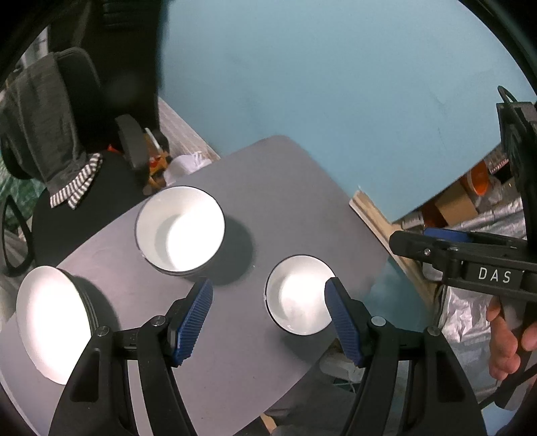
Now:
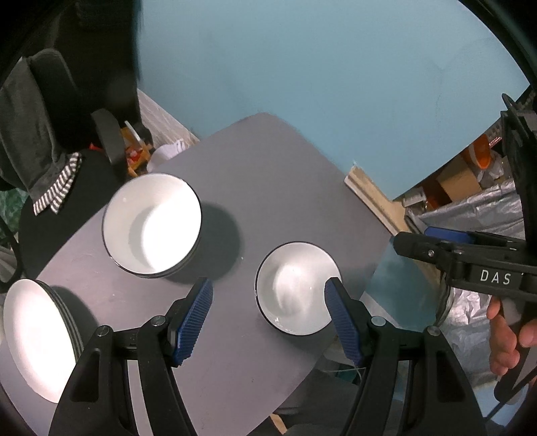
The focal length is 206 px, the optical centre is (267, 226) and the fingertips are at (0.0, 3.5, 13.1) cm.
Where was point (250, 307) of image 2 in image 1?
[259, 309]
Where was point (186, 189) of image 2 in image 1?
[212, 202]
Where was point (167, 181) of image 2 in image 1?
[194, 194]
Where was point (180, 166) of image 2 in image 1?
[202, 180]
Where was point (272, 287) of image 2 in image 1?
[279, 293]
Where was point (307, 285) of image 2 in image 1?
[310, 293]
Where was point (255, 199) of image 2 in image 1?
[269, 215]
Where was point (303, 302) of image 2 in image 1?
[305, 308]
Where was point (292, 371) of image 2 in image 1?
[291, 370]
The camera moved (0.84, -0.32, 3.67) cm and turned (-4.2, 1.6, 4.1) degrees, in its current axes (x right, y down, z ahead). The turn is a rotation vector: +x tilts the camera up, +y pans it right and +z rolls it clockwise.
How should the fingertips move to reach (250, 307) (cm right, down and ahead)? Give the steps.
Same point in image 1: (259, 309)
Lens distortion: small
Without the rotation = (259, 309) rotated by (4.2, -1.6, -4.1) degrees = (259, 293)
Shift in y = 293 − 307 = -14 px
Pixels from centre = 293 − 226 = 67 px
Depth = (focal length × move down − pixels from centre × move ahead) / shift = (206 × (-0.32) − 67 × 3.67) / (-14) = (-65.92 − 245.89) / (-14) = -311.81 / (-14) = 22.3 cm
Right of the camera ≈ -1.9 cm
Down from the camera ≈ 9.3 cm
Offset = (right, down, depth) − fingertips = (-1.9, 9.3, 22.3) − (0.0, 3.5, 13.1) = (-1.9, 5.8, 9.2) cm
Between the fingers? no
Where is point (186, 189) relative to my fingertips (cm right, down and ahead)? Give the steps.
Same point in image 1: (212, 202)
Lens distortion: too large to triangulate
Depth ≈ 22.5 cm
Right of the camera ≈ -9.4 cm
Down from the camera ≈ -4.3 cm
Offset = (right, down, depth) − fingertips = (-9.4, -4.3, 22.5) − (0.0, 3.5, 13.1) = (-9.4, -7.8, 9.4) cm
Between the fingers? no
